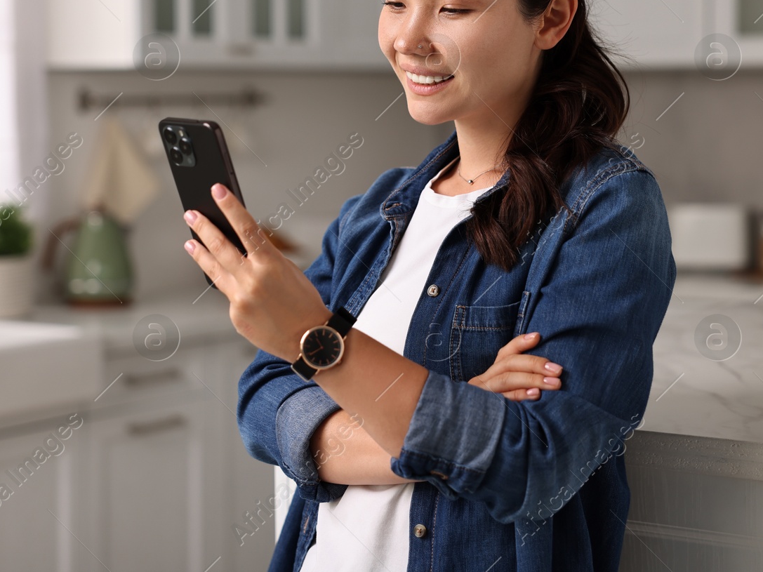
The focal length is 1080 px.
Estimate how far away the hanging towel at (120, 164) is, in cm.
307.8
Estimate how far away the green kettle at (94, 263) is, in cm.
291.6
